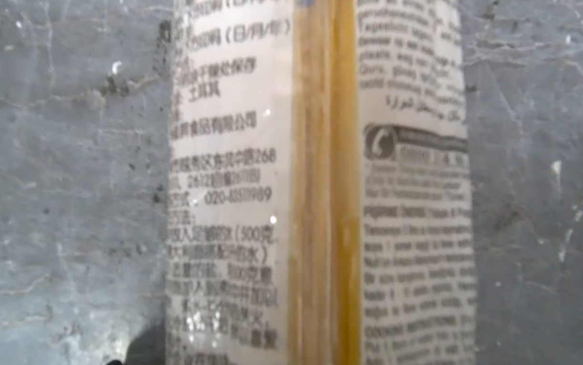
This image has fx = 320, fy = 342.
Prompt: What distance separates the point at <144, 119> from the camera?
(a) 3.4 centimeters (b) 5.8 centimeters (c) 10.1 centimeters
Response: (c)

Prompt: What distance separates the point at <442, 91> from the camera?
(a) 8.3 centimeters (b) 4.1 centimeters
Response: (a)

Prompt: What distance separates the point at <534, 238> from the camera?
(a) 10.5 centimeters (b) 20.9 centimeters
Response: (a)

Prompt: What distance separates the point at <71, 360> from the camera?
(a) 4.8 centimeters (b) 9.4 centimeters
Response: (b)

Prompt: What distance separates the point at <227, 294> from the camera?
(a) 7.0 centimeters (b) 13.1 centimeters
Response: (a)

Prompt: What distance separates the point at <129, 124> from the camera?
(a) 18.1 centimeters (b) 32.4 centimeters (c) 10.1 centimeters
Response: (c)

